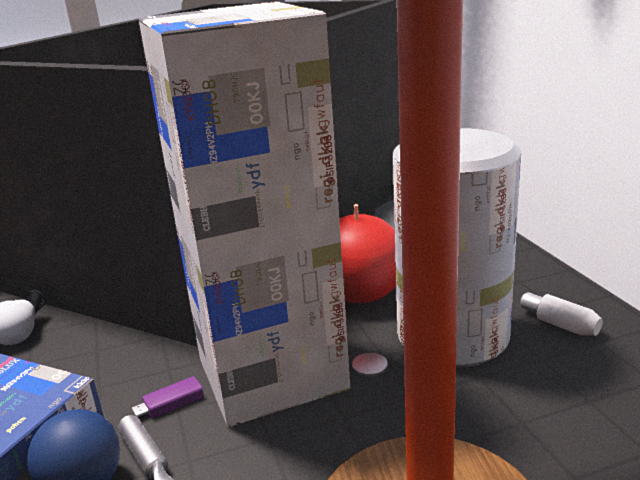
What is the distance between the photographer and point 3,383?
0.344 meters

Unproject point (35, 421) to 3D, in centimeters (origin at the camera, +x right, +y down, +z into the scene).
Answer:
(-13.6, 8.7, 31.4)

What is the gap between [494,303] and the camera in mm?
355

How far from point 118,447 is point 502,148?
0.235 metres

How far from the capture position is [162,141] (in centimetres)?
33.1

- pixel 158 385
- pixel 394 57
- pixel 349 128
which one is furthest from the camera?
pixel 394 57

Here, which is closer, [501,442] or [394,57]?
[501,442]

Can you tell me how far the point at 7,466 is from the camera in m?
0.299

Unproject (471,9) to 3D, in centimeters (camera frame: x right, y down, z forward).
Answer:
(24.4, -37.1, 106.1)

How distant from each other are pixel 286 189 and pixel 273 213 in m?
0.013

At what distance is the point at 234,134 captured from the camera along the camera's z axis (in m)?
0.282

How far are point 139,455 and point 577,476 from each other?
202 millimetres

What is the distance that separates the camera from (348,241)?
41.4 centimetres

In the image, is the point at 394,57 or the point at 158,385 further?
the point at 394,57

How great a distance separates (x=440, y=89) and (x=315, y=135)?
11.4 centimetres

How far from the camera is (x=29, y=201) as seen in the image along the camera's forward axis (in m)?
0.432

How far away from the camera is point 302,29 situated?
276mm
